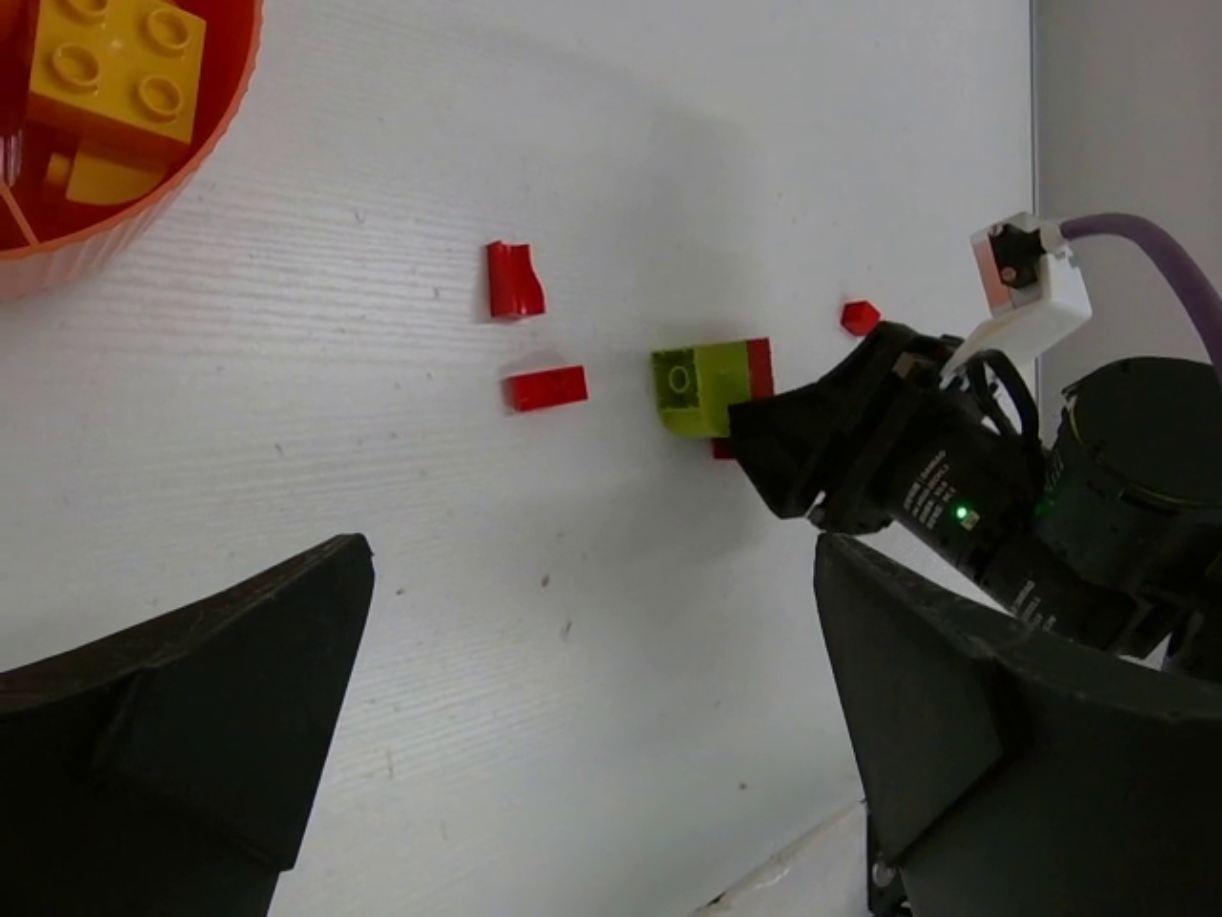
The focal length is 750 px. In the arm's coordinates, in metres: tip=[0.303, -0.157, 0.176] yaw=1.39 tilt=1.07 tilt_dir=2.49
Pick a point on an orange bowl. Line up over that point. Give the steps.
Orange bowl: at (52, 243)
Spot straight below the gripper: (318, 520)
Offset right in the picture ≈ -0.084 m
Offset up in the picture ≈ 0.063 m
Picture right, in the arm's axes = (cos(yaw), sin(yaw)) = (cos(1.39), sin(1.39)) = (0.180, 0.984)
Picture up, in the arm's axes = (-sin(yaw), cos(yaw)) = (-0.984, 0.180)
Move = offset right * picture right + offset up * picture up = -0.084 * (0.180, 0.984) + 0.063 * (-0.984, 0.180) = (-0.077, -0.071) m
New position = tip + move = (0.303, -0.157) + (-0.077, -0.071) = (0.226, -0.228) m
Distance to move = sqrt((-0.077)^2 + (-0.071)^2) = 0.105 m
Lined up before the move (within 0.02 m)? 0.105 >= 0.02, so no
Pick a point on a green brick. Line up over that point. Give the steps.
Green brick: at (697, 381)
Spot straight below the gripper: (318, 520)
Offset right in the picture ≈ 0.171 m
Offset up in the picture ≈ 0.062 m
Picture right, in the arm's axes = (cos(yaw), sin(yaw)) = (cos(1.39), sin(1.39)) = (0.180, 0.984)
Picture up, in the arm's axes = (-sin(yaw), cos(yaw)) = (-0.984, 0.180)
Move = offset right * picture right + offset up * picture up = 0.171 * (0.180, 0.984) + 0.062 * (-0.984, 0.180) = (-0.030, 0.179) m
New position = tip + move = (0.303, -0.157) + (-0.030, 0.179) = (0.273, 0.022) m
Distance to move = sqrt((-0.030)^2 + 0.179^2) = 0.181 m
Lined up before the move (within 0.02 m)? 0.181 >= 0.02, so no
